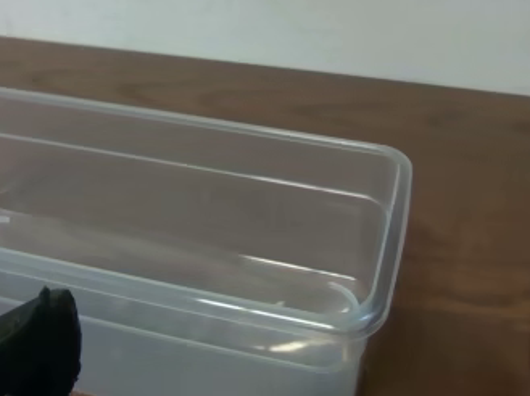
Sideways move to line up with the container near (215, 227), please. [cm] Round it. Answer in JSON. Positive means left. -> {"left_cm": 8}
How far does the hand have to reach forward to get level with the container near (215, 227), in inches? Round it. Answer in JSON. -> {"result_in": 9}
